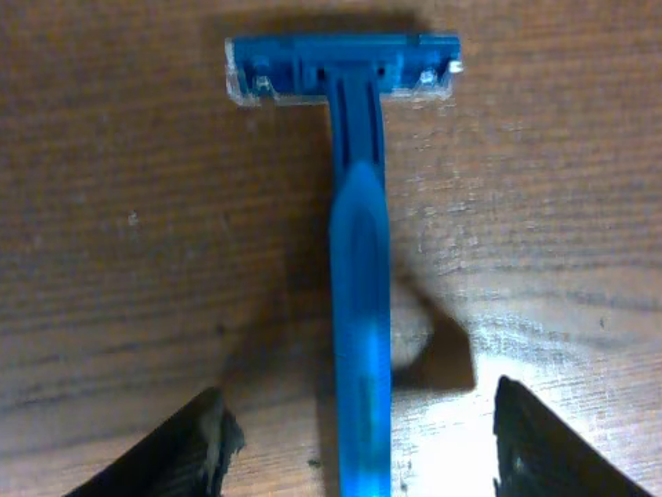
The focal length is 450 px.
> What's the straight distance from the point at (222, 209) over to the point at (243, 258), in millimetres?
11 mm
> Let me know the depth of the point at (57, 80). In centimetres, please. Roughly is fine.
8 cm
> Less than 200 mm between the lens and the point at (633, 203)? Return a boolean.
true
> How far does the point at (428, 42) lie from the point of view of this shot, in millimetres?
79 mm
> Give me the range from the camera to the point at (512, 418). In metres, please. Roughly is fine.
0.08 m
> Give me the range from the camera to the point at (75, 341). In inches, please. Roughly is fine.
4 in
